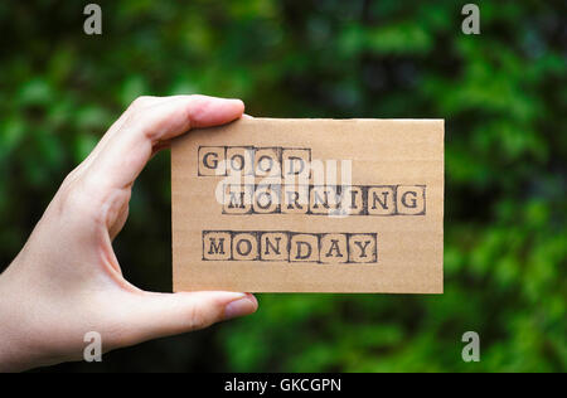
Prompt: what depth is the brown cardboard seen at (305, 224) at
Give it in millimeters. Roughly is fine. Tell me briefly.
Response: It's roughly 349 mm from the lens.

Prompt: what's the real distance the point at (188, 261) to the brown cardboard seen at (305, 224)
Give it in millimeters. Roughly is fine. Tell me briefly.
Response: Straight line: 53 mm.

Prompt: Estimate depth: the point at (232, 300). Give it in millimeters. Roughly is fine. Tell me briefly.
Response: Close to 348 mm.

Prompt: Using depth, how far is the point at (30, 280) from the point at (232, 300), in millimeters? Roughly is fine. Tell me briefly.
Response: I get 84 mm.

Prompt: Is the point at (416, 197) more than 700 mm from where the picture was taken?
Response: no

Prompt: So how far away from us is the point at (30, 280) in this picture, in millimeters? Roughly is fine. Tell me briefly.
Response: Its depth is about 340 mm.

